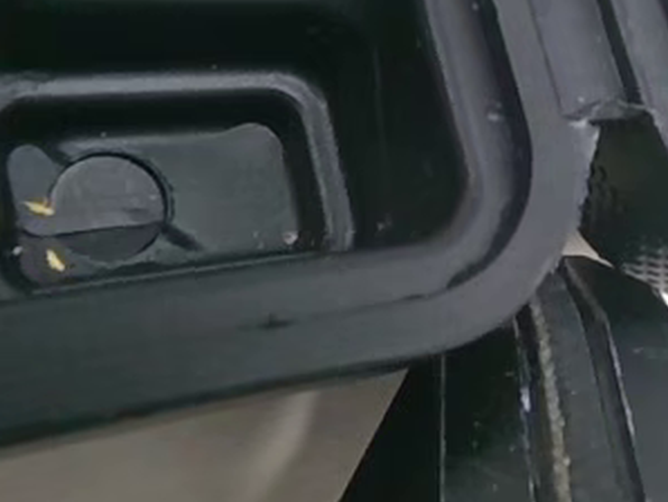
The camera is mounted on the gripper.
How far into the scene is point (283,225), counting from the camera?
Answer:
roughly 8 centimeters
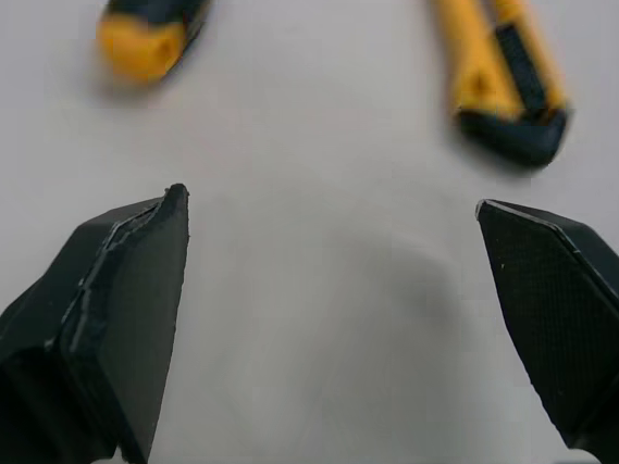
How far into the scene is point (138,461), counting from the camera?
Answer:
roughly 7 centimeters
